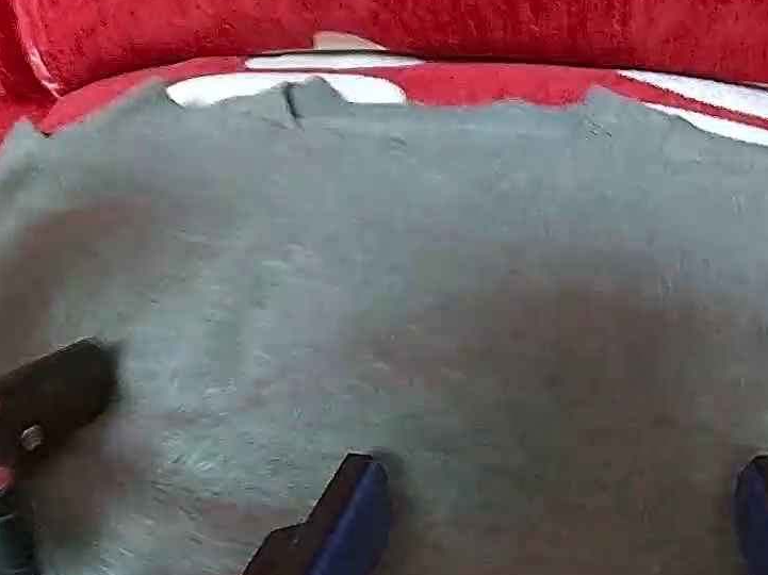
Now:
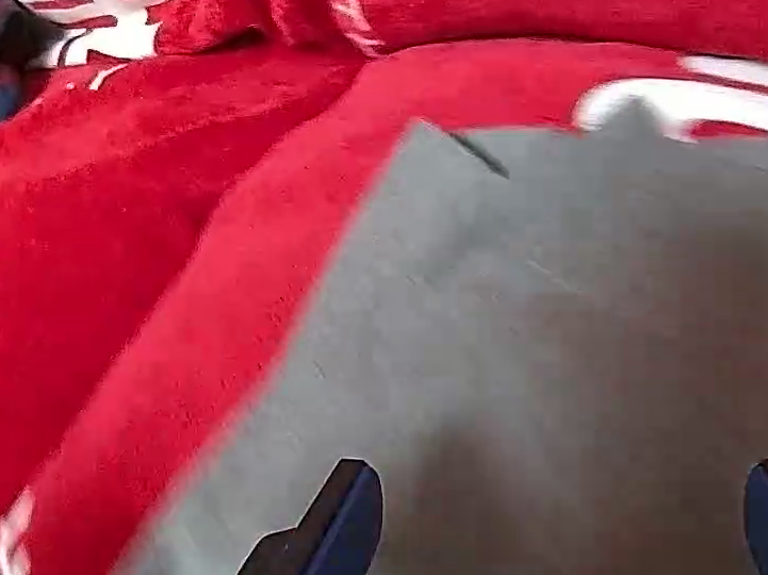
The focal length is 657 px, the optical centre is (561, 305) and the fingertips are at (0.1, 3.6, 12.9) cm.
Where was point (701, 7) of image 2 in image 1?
[226, 13]
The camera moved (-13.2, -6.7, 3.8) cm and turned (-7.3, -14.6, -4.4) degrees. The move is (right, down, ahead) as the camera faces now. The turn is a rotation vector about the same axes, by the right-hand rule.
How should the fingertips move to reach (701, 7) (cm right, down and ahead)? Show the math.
Match in image 1: (226, 13)
Lens distortion: too large to triangulate
Estimated depth ≈ 23.0 cm
Right of the camera ≈ 5.4 cm
Down from the camera ≈ -11.4 cm
Offset = (right, down, depth) − fingertips = (5.4, -11.4, 23.0) − (0.1, 3.6, 12.9) = (5.3, -15.0, 10.1) cm
Between the fingers? no
